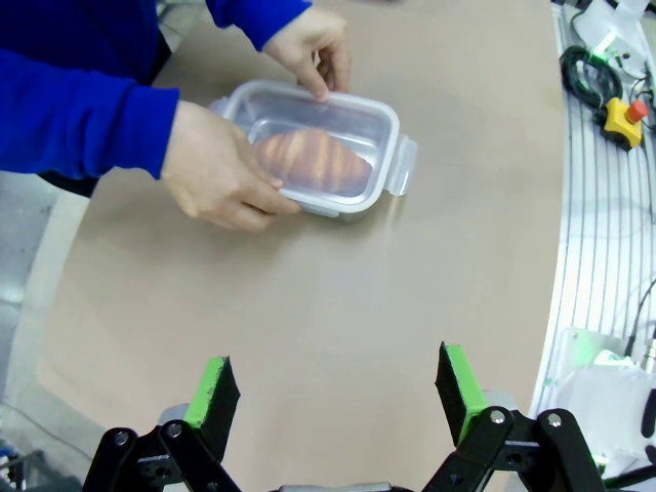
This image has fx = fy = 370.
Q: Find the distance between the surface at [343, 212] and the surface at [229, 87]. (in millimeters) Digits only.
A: 263
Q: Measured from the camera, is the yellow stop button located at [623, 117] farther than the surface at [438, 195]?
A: Yes
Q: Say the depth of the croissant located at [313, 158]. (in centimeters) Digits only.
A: 39.1
